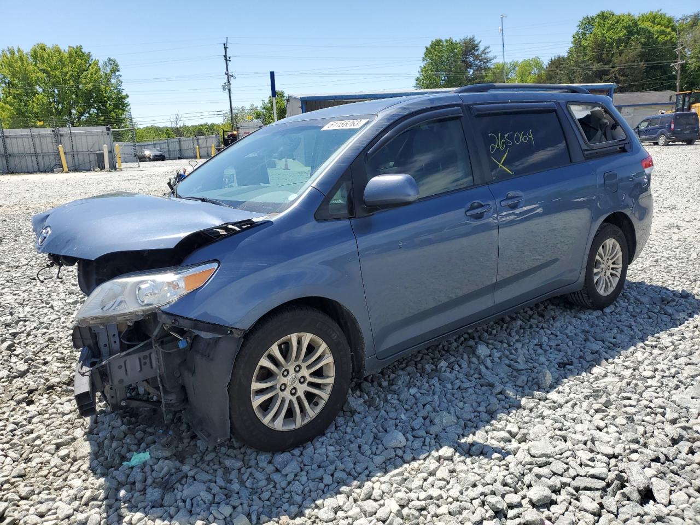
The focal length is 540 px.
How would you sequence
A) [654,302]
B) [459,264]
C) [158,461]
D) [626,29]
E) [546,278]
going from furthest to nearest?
[626,29] > [654,302] > [546,278] > [459,264] > [158,461]

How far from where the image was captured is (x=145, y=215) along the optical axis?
285cm

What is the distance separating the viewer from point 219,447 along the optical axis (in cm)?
305

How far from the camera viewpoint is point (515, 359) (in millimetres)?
3977

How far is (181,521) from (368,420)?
3.91 feet

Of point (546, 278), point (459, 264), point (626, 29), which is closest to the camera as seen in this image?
point (459, 264)

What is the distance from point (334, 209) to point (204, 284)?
2.84 feet

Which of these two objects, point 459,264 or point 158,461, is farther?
point 459,264

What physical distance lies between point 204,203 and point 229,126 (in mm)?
72017

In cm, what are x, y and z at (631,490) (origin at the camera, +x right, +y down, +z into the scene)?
(132, 107, 253)

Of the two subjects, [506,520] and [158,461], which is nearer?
[506,520]

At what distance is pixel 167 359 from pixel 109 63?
258 feet

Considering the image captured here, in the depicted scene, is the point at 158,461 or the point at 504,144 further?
the point at 504,144

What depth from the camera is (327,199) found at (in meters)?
3.03

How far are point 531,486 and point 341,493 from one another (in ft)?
3.02

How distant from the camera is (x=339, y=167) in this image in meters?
3.12

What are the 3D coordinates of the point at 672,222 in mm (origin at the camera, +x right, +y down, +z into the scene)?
(5494, -675, 9148)

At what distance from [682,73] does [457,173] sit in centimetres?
8617

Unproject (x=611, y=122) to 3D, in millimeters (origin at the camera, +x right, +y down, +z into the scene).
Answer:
(2405, -1292, 4953)

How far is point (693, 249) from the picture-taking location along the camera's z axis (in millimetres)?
7156

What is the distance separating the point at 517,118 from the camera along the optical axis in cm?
412

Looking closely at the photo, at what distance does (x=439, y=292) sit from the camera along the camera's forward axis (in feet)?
11.4

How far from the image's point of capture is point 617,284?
495cm
